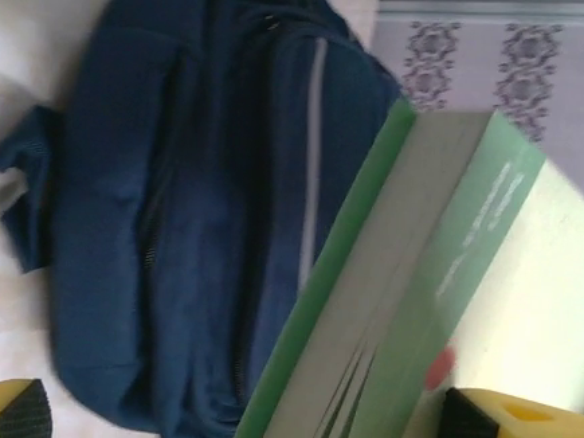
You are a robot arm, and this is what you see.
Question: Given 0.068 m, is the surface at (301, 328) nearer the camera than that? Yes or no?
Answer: no

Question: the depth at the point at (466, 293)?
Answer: 0.095 m

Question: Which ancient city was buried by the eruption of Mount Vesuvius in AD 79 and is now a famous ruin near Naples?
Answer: Pompeii

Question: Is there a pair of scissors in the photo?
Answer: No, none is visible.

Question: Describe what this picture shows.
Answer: A blurry view of a navy blue bag lying on a pale surface, with a green and white box-like object close to the camera and a patterned grey surface in the top right corner.

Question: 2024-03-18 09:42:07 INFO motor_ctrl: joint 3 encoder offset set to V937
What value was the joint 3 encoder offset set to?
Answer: V937

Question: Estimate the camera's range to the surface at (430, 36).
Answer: 0.813 m

